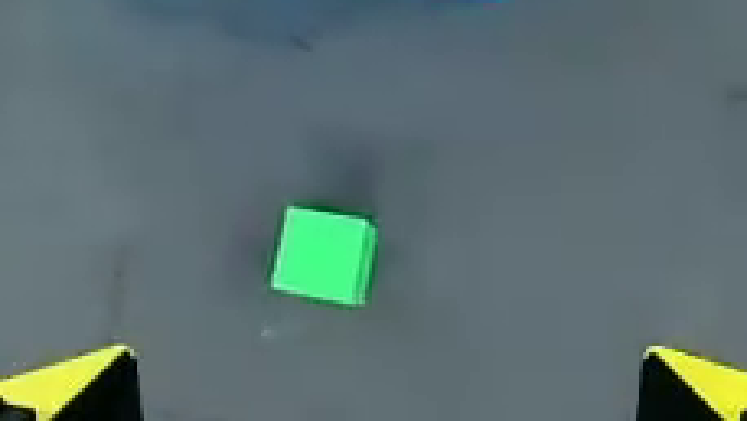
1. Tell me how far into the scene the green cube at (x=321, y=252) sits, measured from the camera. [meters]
Approximately 0.230 m.
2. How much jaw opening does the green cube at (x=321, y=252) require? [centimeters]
Just about 3.4 cm.
